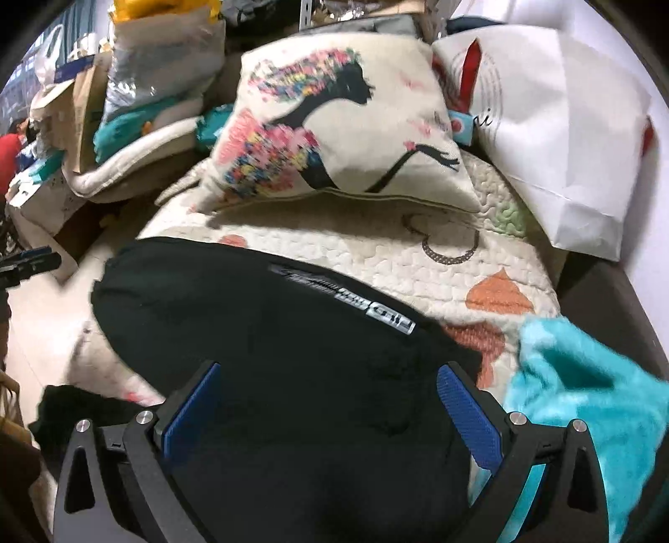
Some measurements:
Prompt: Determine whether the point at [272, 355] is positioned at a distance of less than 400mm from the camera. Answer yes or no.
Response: yes

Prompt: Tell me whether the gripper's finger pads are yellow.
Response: No, the pads are blue.

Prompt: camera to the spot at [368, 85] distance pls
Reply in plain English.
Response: The camera is 254mm from the spot at [368, 85].

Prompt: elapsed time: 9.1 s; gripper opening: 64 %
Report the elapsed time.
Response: 9.1 s

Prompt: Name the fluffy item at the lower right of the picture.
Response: A turquoise plush cloth

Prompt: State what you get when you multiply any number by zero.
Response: Any number multiplied by zero gives zero.

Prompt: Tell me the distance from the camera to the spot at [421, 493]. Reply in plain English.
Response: Roughly 151mm from the viewpoint.

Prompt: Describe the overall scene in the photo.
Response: A black garment with a strip of silvery lettering lies on a pale quilted cover, with two dark gripper fingers with blue pads in front of it. Behind it are a cushion printed with a dark figure and colorful flowers, and a large white bag. Assorted bags and other belongings are piled in the background at the left.

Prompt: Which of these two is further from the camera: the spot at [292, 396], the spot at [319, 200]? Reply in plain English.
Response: The spot at [319, 200] is further.

